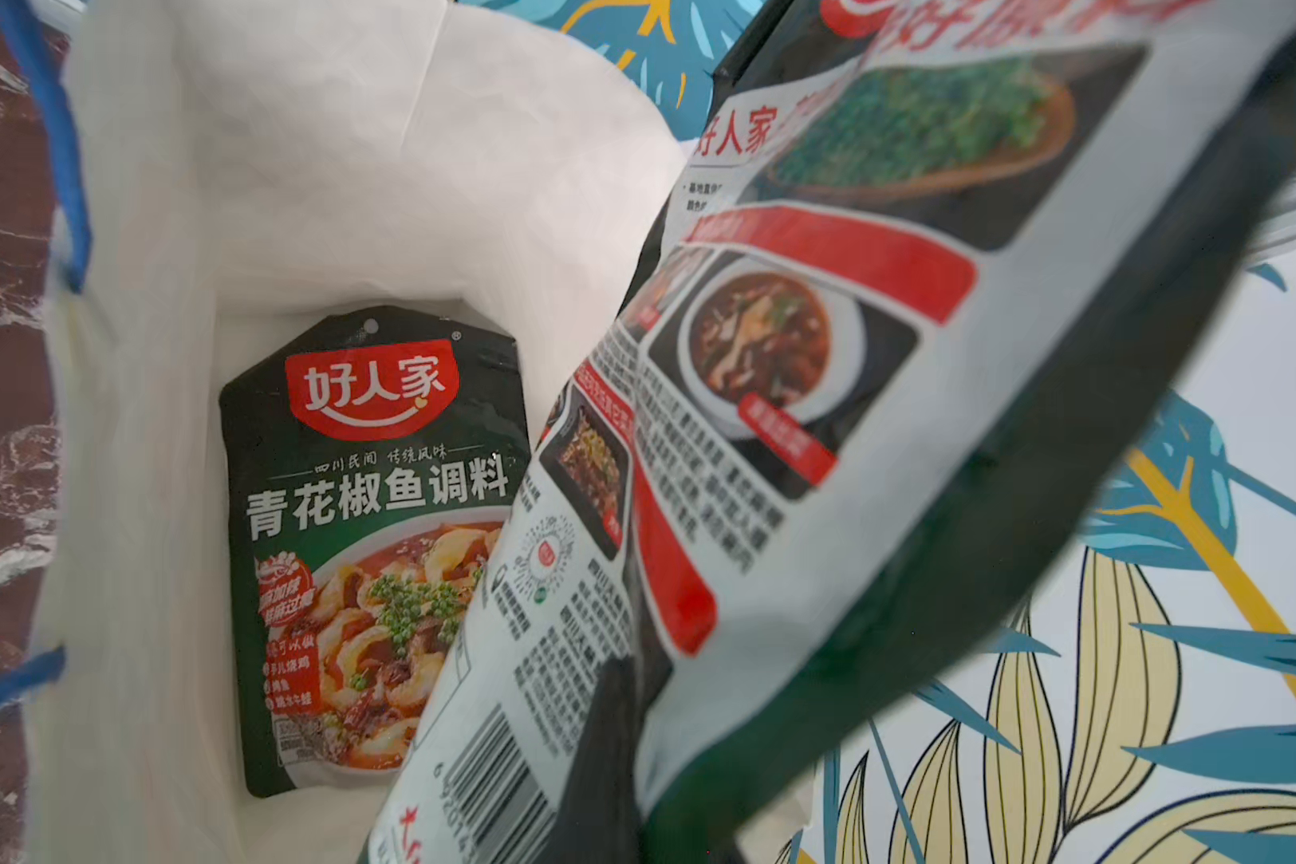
In the real world, the longest dimension of the red logo at pixel 371,393 is about 99 mm.
The span of the red logo at pixel 371,393 from edge to edge is 53 mm.
In camera coordinates, the red logo at pixel 371,393 has a depth of 326 mm.
